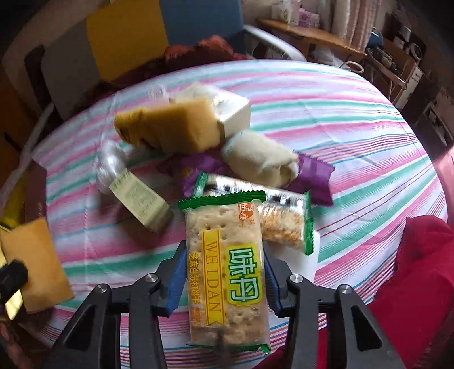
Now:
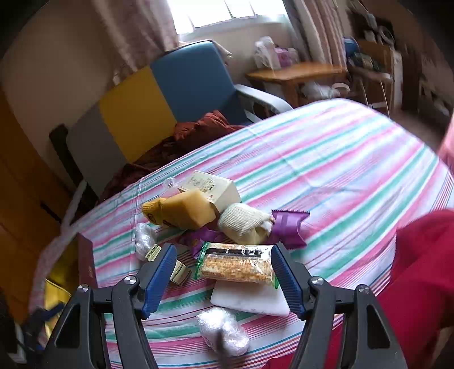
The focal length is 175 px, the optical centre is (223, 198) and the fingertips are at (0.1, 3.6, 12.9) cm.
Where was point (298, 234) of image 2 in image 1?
[328, 189]
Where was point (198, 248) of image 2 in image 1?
[192, 181]
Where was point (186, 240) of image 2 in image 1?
[173, 168]
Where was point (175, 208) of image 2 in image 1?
[166, 120]
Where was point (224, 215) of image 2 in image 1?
[234, 141]
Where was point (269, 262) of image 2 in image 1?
[301, 217]
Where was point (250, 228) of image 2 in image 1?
[275, 164]
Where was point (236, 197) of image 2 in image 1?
[248, 124]
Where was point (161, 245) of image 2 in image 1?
[135, 172]
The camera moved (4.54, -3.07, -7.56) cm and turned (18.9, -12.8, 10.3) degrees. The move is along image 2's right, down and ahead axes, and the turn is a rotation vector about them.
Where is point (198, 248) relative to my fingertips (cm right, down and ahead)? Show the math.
Same point in image 1: (192, 181)
Lens distortion: small
Corrected for the turn = (192, 181) rotated by (-18.9, 12.8, -10.3) degrees = (234, 242)
Disparity in x = 234 - 198 = 36 px
Pixels from centre = 234 - 223 = 11 px
Depth = (focal length * move right - pixels from centre * move ahead) / disparity = (175 * 4.54 - 11 * (-7.56)) / 36 = (794.5 - (-83.16)) / 36 = 877.66 / 36 = 24.4 cm
Right of the camera ~ -3.5 cm
Down from the camera ~ 7.2 cm
Offset = (right, down, depth) - fingertips = (-3.5, 7.2, 24.4) - (0.1, 3.6, 12.9) = (-3.6, 3.6, 11.5) cm
Is that point where the fingertips would close? no
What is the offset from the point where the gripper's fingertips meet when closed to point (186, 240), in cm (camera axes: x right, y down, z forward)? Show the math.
Same point in image 1: (173, 168)
Lens distortion: small
Corrected for the turn = (173, 168) rotated by (-18.9, 12.8, -10.3) degrees = (214, 232)
Disparity in x = 214 - 186 = 28 px
Pixels from centre = 214 - 223 = -9 px
Depth = (focal length * move right - pixels from centre * move ahead) / disparity = (175 * 4.54 - (-9) * (-7.56)) / 28 = (794.5 - 68.04) / 28 = 726.46 / 28 = 25.9 cm
Right of the camera ~ -5.6 cm
Down from the camera ~ 6.5 cm
Offset = (right, down, depth) - fingertips = (-5.6, 6.5, 25.9) - (0.1, 3.6, 12.9) = (-5.7, 2.9, 13.0) cm
Is that point where the fingertips would close? no
